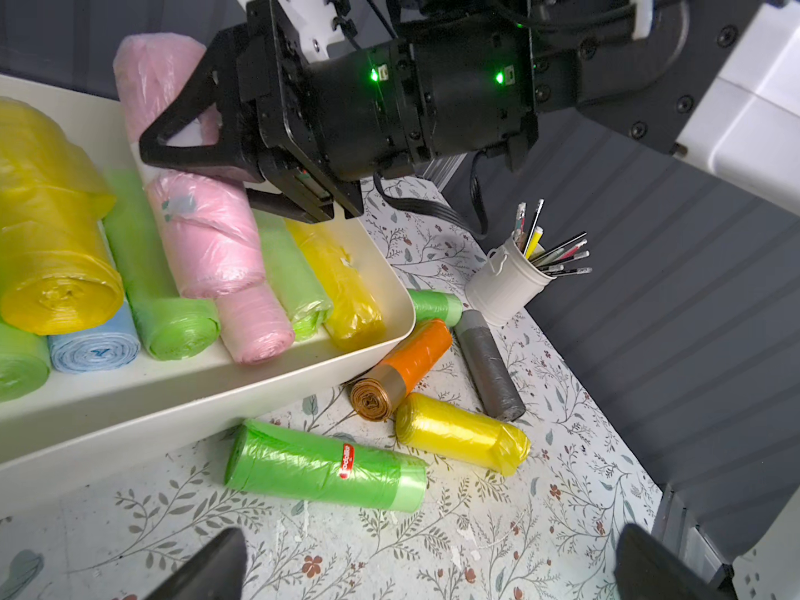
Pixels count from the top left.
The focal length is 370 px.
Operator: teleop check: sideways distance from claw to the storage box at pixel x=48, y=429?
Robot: Lining my fingers up with the storage box at pixel x=48, y=429 takes a sideways move of 8.7in left.
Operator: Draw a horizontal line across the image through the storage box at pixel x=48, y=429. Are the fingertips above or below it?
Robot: The fingertips appear below the storage box at pixel x=48, y=429 in the image.
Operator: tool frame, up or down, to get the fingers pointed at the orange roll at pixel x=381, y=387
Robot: In the tool frame, the vertical direction toward the orange roll at pixel x=381, y=387 is down.
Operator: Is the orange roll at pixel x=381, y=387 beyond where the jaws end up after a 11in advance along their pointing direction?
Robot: no
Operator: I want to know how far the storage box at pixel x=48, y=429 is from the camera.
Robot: Relative to the camera, the storage box at pixel x=48, y=429 sits at a depth of 8.6in.
